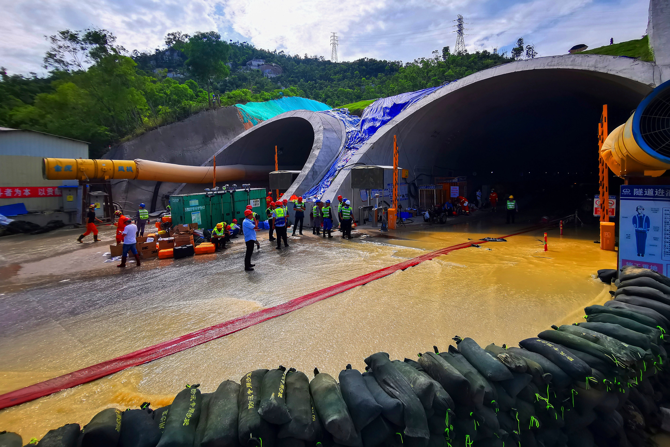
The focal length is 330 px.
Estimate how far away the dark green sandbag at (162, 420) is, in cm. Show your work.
Opposite edges: (168, 404), (161, 432)
True span ≈ 23.8 cm
Apparent span = √((168 − 161)² + (432 − 404)²) = 29 px
Depth = focal length × true span / apparent span = 330 × 23.8 / 29 = 270.8 cm
